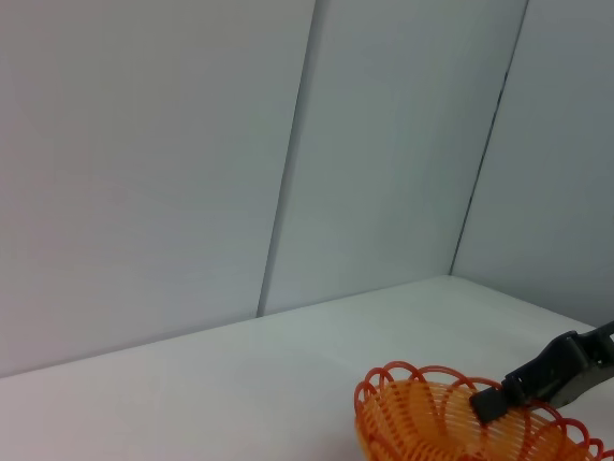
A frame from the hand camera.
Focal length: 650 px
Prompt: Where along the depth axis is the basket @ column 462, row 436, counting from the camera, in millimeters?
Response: 392

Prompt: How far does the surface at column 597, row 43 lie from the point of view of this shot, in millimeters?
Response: 830

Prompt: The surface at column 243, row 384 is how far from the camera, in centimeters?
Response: 48.9

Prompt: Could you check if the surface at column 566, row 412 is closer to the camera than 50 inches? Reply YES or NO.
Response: YES

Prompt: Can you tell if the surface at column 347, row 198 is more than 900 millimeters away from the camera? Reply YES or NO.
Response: NO

